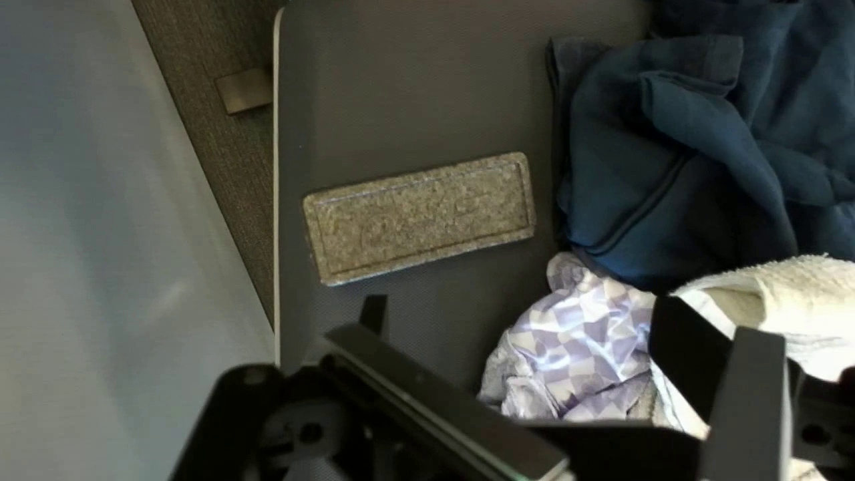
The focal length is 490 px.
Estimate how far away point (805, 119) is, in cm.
28.0
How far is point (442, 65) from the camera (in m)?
0.28
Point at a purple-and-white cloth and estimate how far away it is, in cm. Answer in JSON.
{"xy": [568, 363], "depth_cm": 28.1}
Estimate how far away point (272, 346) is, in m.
1.03
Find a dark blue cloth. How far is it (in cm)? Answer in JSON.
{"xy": [708, 188], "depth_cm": 25.3}
